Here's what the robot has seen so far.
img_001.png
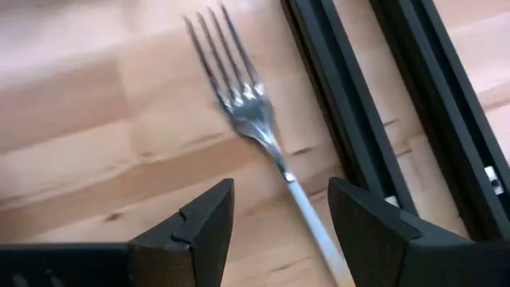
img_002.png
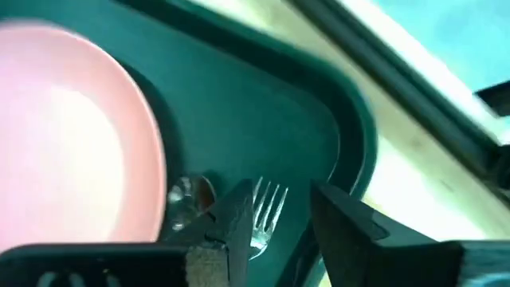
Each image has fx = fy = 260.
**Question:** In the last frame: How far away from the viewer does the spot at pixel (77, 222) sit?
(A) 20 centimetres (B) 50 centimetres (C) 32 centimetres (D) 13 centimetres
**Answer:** A

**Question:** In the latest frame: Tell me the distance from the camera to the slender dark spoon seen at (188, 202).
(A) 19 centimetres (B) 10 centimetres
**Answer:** A

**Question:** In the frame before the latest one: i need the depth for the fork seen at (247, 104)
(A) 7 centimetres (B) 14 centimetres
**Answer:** B

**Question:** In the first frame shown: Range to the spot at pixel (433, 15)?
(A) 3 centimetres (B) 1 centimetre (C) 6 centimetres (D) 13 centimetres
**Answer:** D

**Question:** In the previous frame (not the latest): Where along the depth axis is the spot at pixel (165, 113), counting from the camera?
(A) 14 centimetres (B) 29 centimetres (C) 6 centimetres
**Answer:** A

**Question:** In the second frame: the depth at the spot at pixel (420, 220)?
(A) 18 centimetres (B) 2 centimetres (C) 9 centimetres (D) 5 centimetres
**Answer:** A

